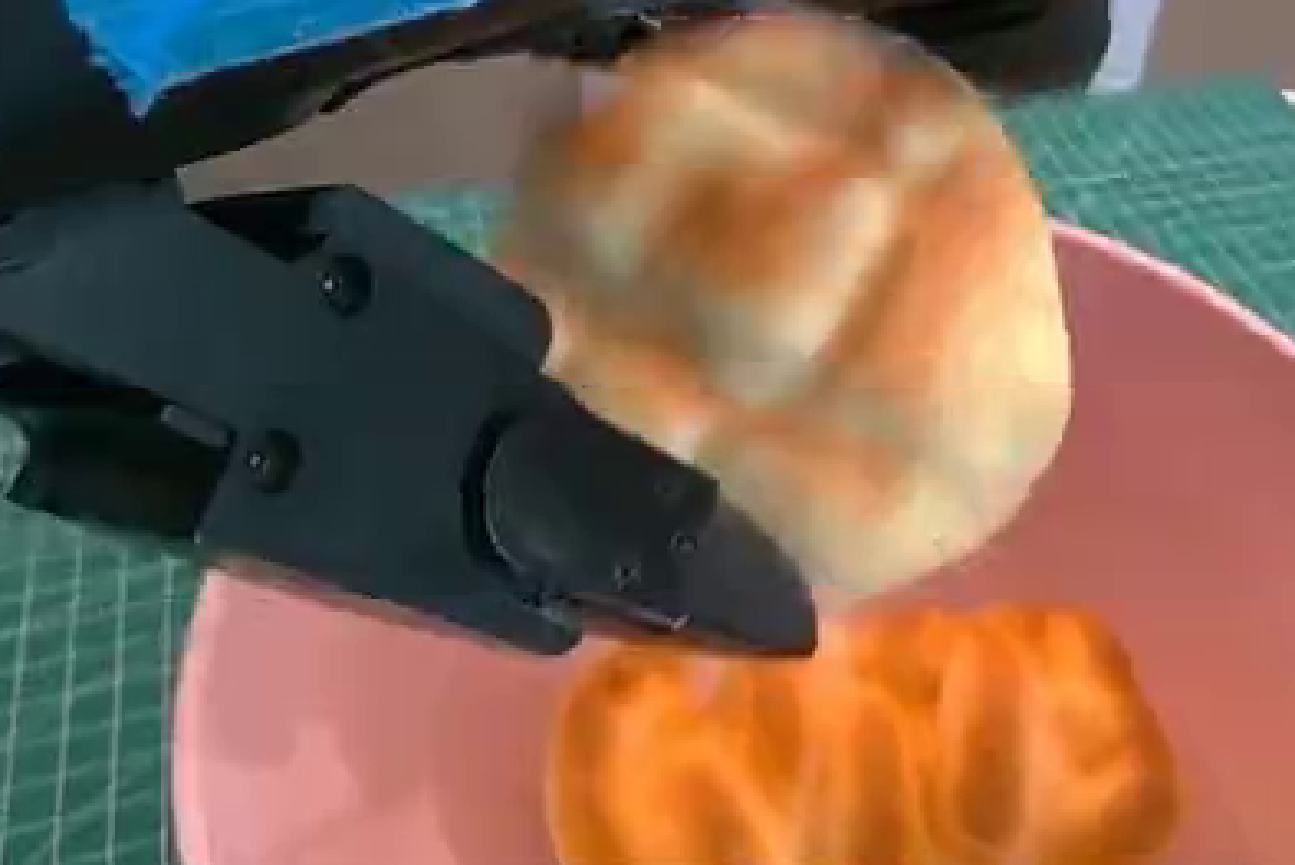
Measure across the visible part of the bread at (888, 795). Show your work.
Real size ≈ 10.4 cm
Edge pixels: (552, 844), (1167, 755)
Size in pixels = √((1167 − 552)² + (844 − 755)²) = 621 px
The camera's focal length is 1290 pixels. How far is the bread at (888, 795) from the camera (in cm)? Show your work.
Depth = focal length × real size / size in pixels = 1290 × 10.4 / 621 = 21.6 cm
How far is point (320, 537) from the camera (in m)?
0.081
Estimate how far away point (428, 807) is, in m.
0.202
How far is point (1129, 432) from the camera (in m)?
0.265
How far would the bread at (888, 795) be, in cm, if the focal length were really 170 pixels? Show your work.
Depth = focal length × real size / size in pixels = 170 × 10.4 / 621 = 2.8 cm
